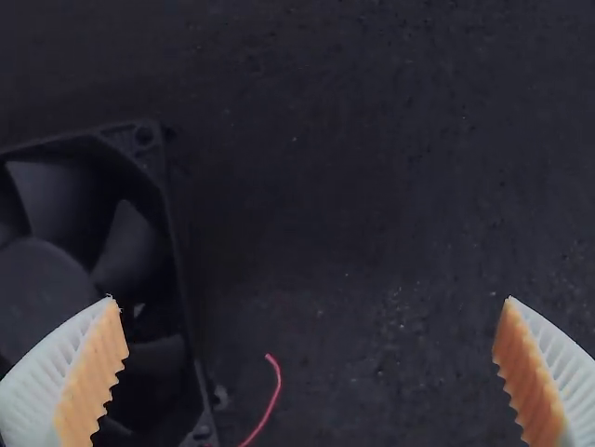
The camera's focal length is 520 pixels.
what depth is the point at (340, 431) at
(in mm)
168

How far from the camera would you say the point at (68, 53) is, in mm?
143

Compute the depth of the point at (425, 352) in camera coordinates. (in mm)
166

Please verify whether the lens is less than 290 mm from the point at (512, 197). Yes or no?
yes

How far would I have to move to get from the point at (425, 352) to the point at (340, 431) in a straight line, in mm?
41

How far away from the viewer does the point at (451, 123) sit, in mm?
155

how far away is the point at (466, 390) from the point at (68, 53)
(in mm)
182

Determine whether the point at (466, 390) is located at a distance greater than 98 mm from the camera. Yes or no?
yes

